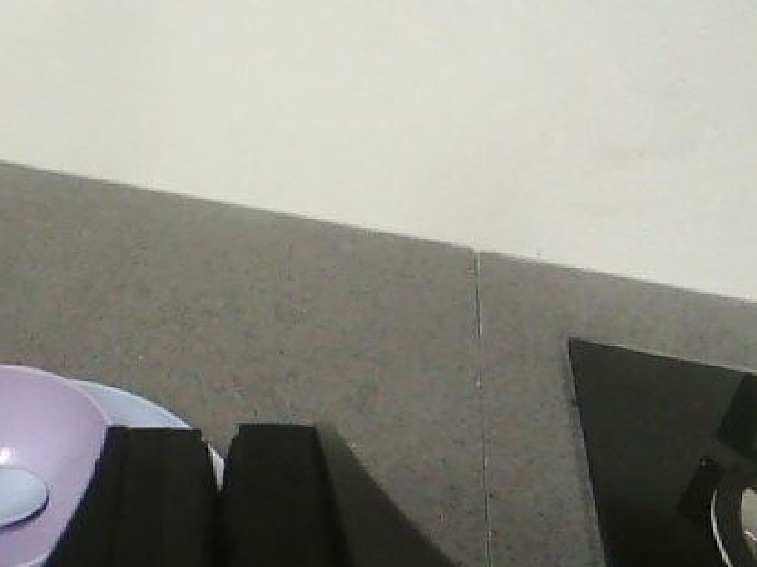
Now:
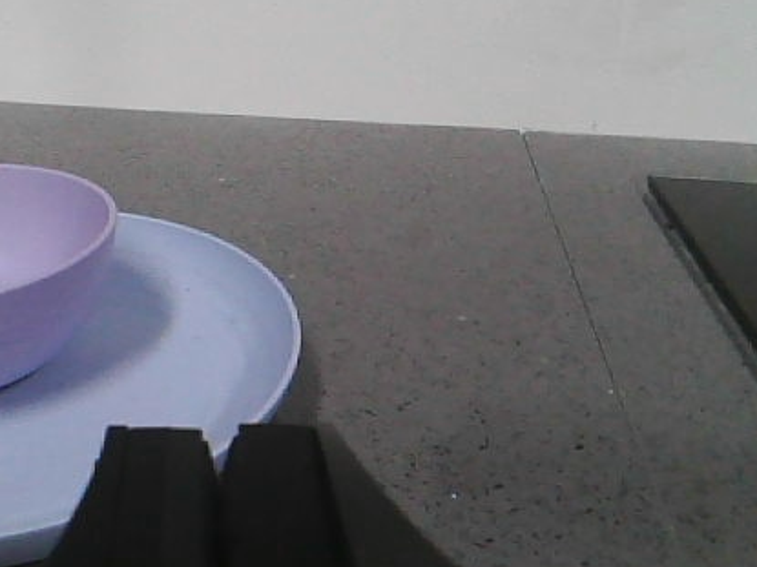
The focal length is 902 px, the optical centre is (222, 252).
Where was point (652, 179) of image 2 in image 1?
[572, 342]
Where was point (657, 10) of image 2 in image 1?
[605, 171]
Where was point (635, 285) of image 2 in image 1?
[531, 476]
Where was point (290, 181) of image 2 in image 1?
[267, 310]
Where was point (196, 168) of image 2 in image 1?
[186, 284]
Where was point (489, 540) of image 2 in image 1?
out of view
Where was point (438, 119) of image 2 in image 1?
[405, 230]
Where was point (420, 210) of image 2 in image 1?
[372, 360]
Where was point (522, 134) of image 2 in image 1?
[475, 255]
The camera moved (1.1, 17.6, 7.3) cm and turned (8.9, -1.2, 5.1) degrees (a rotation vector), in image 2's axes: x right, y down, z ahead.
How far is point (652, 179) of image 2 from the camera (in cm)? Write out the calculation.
Same point in image 1: (572, 342)
Lens distortion: small
With the camera's turn undone = (572, 342) rotated by (-8.9, 1.2, -5.1) degrees = (616, 454)
Parallax in y = 454 - 179 = 275 px
Pixels from centre = 454 - 252 = 202 px
Depth = (focal length * move down - pixels from centre * move ahead) / parallax = (902 * 17.6 - 202 * 7.3) / 275 = (15875.2 - 1474.6) / 275 = 14400.6 / 275 = 52.4 cm
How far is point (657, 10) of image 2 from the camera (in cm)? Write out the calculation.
Same point in image 1: (605, 171)
Lens distortion: small
With the camera's turn undone = (605, 171) rotated by (-8.9, 1.2, -5.1) degrees = (623, 276)
Parallax in y = 276 - 10 = 266 px
Pixels from centre = 276 - 252 = 24 px
Depth = (focal length * move down - pixels from centre * move ahead) / parallax = (902 * 17.6 - 24 * 7.3) / 266 = (15875.2 - 175.2) / 266 = 15700 / 266 = 59.0 cm
